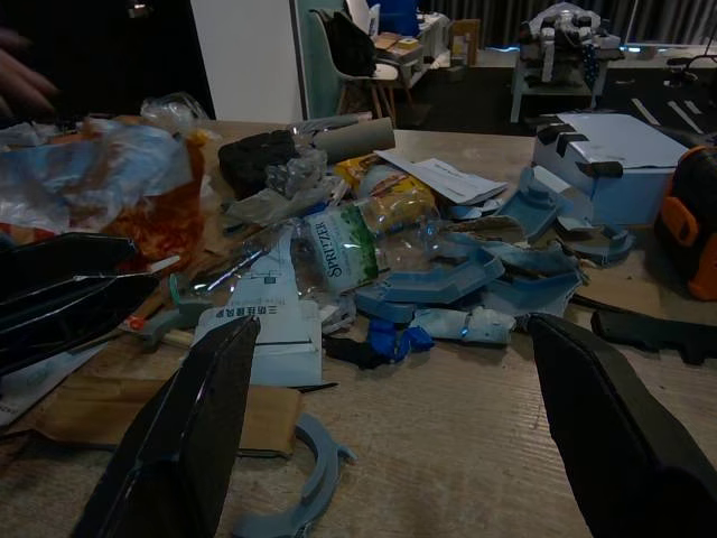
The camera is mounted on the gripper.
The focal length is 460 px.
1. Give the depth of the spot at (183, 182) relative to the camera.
Maybe 37.2 cm.
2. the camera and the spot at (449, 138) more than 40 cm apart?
yes
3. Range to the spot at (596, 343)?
The depth is 8.5 cm.
